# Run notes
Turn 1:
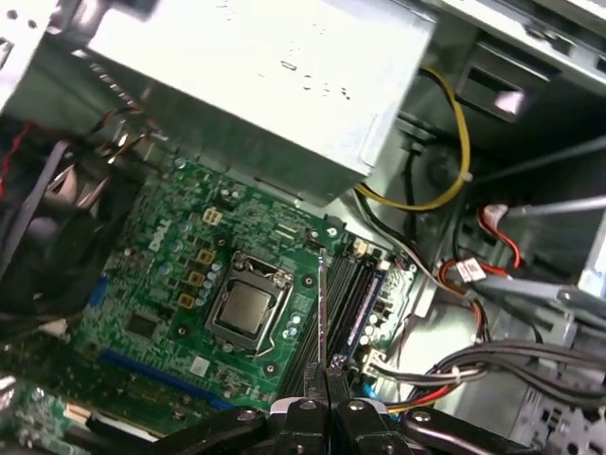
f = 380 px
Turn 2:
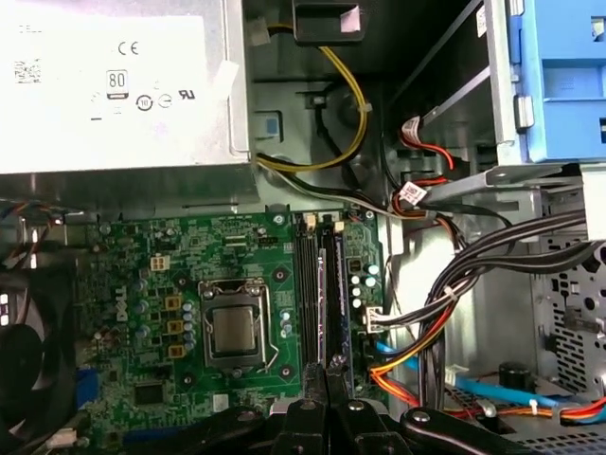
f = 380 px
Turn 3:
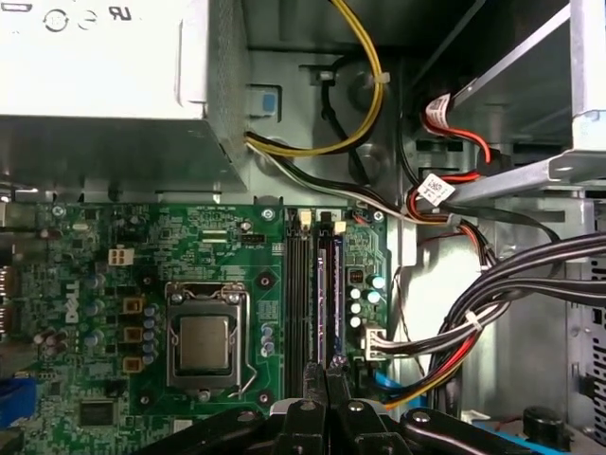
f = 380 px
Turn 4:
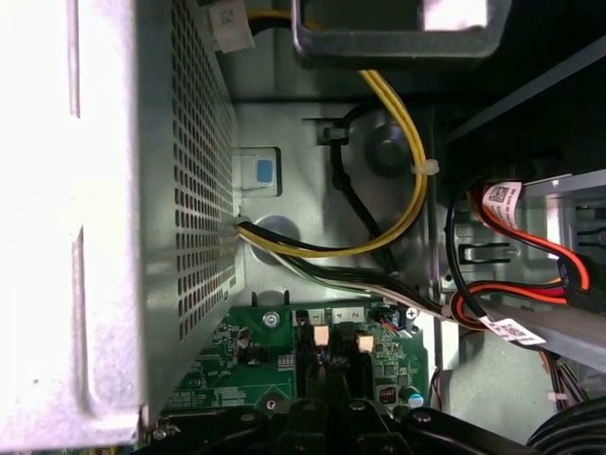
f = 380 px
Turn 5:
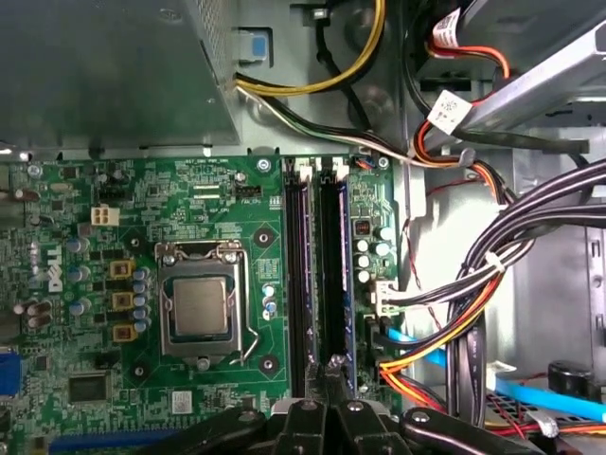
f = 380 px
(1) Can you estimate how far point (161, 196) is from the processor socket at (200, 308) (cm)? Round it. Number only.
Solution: 7
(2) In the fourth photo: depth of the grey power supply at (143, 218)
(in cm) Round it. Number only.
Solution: 5
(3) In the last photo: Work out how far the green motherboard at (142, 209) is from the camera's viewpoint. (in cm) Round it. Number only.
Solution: 22
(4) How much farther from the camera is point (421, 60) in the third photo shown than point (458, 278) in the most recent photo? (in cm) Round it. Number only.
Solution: 7
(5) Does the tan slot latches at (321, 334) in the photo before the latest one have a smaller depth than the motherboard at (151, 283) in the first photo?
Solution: yes
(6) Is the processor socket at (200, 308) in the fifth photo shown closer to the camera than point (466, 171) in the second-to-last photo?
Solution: no
